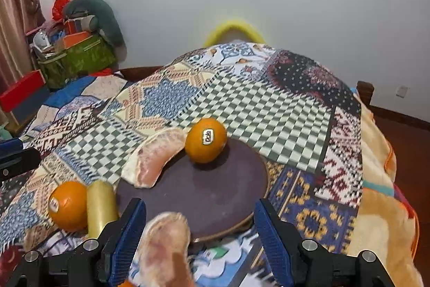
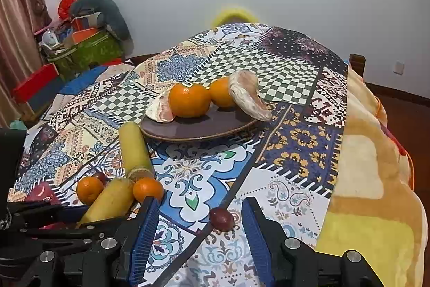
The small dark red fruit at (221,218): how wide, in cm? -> About 2.4 cm
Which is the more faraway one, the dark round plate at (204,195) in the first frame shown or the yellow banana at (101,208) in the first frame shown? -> The dark round plate
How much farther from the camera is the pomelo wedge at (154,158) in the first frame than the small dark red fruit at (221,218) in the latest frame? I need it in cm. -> 10.1 cm
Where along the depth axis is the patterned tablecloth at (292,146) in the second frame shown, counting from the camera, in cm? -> About 25.0 cm
